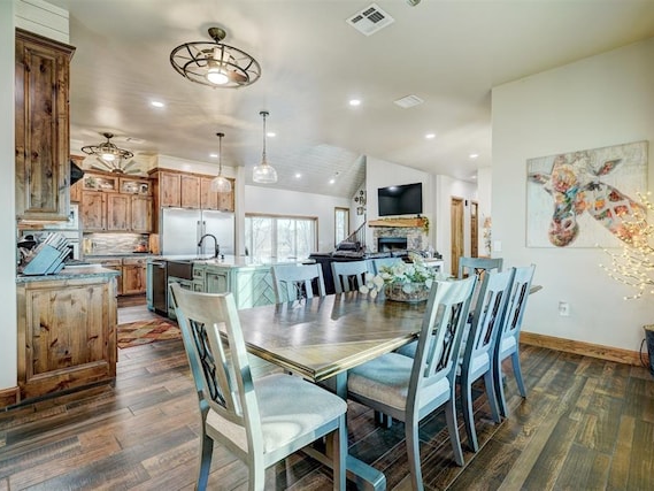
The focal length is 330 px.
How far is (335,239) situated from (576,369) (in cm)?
897

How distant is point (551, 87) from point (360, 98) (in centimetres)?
205

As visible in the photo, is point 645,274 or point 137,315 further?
point 137,315

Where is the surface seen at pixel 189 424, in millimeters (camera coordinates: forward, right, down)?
(2071, -857, 1118)

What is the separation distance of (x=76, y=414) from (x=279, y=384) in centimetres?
166

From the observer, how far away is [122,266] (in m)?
6.50

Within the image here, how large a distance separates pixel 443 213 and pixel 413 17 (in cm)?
622

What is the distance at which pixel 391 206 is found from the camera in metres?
8.38

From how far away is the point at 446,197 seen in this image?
27.7 ft

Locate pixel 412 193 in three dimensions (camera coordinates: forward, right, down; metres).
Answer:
(8.15, 2.14, -1.30)

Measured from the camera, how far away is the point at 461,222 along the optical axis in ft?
29.9

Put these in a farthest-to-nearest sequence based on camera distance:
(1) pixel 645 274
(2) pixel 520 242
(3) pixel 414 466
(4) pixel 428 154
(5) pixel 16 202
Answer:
(4) pixel 428 154 > (2) pixel 520 242 > (1) pixel 645 274 > (5) pixel 16 202 > (3) pixel 414 466

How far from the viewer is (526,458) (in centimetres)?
169

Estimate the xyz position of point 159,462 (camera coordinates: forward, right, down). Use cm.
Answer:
(172, -86, 112)

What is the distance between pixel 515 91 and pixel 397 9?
193 cm

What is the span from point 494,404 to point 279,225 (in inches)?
343

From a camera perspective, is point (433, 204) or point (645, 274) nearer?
point (645, 274)

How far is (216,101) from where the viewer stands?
424 centimetres

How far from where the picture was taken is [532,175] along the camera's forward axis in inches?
136

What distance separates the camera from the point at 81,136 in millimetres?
5767

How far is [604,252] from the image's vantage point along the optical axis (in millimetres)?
3038

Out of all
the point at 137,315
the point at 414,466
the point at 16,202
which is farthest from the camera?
the point at 137,315

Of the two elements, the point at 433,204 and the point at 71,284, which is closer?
the point at 71,284
